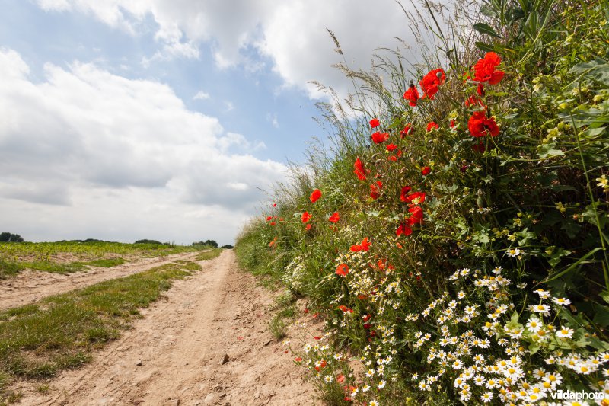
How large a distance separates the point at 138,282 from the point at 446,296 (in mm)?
8480

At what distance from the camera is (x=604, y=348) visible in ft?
4.02

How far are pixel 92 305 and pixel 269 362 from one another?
4.40 meters

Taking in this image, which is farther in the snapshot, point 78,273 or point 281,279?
point 78,273

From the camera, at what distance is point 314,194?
3.75 m

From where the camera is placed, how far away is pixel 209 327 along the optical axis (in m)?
4.95

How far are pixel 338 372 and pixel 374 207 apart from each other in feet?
5.20

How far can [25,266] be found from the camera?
31.4ft

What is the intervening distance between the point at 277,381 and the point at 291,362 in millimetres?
283

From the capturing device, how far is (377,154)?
2.82 meters

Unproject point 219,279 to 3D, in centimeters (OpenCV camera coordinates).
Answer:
(-286, 260, 947)

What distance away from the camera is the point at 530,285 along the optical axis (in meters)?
1.84

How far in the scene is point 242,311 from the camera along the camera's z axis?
17.7ft

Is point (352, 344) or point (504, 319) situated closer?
point (504, 319)

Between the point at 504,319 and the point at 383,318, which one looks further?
the point at 383,318

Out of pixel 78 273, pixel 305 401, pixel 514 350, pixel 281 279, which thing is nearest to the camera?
pixel 514 350

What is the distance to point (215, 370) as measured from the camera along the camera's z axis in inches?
134

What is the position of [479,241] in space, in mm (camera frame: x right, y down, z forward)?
(1189, 263, 1900)

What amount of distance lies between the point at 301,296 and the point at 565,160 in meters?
3.85

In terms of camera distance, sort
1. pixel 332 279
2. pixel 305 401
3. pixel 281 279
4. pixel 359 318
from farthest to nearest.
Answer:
pixel 281 279, pixel 332 279, pixel 359 318, pixel 305 401

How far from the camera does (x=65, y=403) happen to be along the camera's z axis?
2.92m

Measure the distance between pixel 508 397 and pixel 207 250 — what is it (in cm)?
3043

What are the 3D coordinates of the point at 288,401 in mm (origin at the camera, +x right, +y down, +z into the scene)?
(-145, 1750, 2480)
